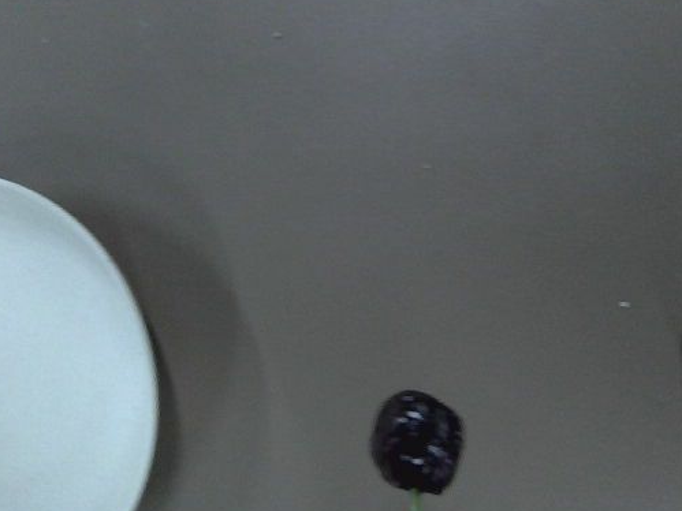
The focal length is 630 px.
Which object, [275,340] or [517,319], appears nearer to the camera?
[517,319]

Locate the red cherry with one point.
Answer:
[416, 440]

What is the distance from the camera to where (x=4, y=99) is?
12.59 inches

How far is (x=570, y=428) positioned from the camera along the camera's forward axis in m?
0.267

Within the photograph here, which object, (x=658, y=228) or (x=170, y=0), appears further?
(x=170, y=0)

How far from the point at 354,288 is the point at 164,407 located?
107 mm

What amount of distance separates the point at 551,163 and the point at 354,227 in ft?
0.297

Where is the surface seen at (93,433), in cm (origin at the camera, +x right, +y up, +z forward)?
(-11.7, -8.4, 30.4)

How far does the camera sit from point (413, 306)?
0.920ft

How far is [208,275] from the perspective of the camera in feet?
0.979

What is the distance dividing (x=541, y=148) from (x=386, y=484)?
16.3 cm

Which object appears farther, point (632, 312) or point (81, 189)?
point (81, 189)

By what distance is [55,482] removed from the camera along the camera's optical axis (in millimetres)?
306

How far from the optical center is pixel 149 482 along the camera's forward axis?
0.993 feet

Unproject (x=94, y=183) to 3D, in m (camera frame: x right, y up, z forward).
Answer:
(-0.119, 0.035, 0.310)

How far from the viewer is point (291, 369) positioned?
0.290m

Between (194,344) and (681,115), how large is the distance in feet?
0.779

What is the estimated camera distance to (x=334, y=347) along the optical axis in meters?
0.287
